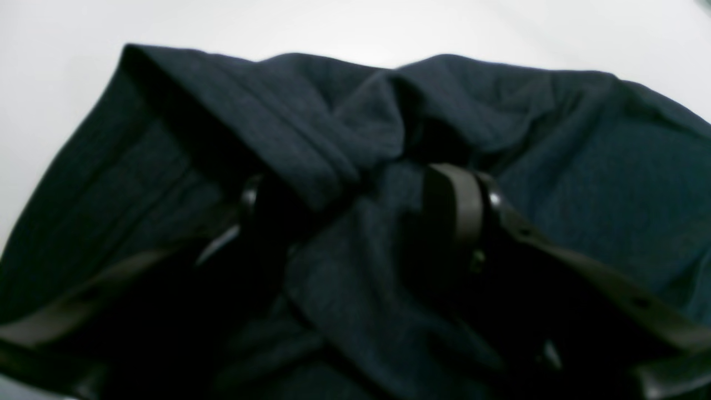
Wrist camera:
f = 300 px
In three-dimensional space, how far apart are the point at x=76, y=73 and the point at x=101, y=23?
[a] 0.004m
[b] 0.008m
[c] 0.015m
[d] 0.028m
[d]
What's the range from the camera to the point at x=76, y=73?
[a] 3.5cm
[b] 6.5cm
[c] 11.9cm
[c]
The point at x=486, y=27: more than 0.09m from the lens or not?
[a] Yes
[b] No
[a]
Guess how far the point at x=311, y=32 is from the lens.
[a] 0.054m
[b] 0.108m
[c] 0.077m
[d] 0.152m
[d]
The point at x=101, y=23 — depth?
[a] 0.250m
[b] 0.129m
[b]
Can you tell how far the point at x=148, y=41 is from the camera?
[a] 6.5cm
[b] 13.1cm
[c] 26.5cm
[b]
